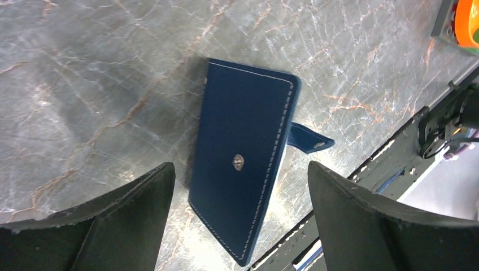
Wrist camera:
Input: How far am I from the blue strap, measured at the fingertips? Give it in inches. Answer in JSON.
Output: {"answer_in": 2.7}
Input: What is the remaining forward travel for the fingers to reach the wallet @ x=247, y=130? Give it in inches. Answer in JSON.
Output: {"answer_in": 0.4}
